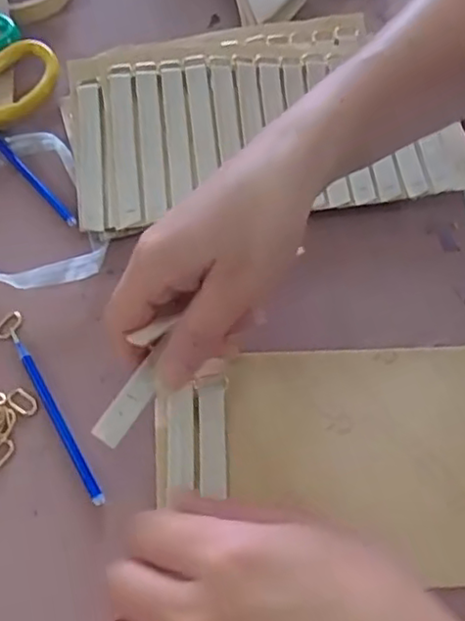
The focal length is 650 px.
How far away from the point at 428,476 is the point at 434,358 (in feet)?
0.212

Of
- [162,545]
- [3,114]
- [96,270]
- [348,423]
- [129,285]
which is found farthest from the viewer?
[3,114]

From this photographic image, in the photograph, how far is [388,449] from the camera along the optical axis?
0.332 meters

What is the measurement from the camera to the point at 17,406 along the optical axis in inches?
13.13

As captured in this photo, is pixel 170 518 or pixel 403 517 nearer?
pixel 170 518

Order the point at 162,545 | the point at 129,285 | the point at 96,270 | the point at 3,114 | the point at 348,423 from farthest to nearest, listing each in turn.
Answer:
the point at 3,114, the point at 96,270, the point at 348,423, the point at 129,285, the point at 162,545

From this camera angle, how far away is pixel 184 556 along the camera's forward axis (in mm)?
227

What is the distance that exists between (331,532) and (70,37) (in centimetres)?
42.1

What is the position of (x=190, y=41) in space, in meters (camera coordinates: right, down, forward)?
(-0.027, -0.172, 0.412)

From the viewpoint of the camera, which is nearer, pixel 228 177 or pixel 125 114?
pixel 228 177

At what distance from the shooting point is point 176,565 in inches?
8.98

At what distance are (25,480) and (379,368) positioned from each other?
192 mm

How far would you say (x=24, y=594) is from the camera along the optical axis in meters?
0.295

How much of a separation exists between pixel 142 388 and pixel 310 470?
0.095 metres

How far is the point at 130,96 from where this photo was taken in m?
0.399

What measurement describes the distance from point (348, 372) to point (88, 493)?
5.81 inches

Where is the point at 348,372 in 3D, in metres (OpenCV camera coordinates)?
(0.062, 0.033, 0.348)

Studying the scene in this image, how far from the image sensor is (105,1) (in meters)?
0.505

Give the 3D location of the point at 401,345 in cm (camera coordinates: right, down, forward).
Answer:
(9.3, 1.9, 35.6)

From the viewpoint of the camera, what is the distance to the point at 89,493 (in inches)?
12.32

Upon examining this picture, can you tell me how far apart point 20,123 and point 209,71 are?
0.426 feet

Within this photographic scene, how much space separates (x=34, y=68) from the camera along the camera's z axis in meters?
0.444

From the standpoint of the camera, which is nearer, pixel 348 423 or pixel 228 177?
pixel 228 177
